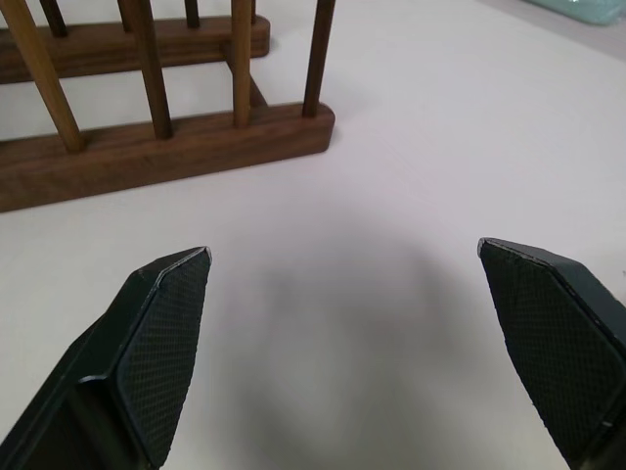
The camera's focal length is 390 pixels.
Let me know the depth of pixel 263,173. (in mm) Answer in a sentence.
Pixel 263,173 appears at a camera distance of 199 mm.
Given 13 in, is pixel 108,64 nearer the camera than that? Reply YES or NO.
YES
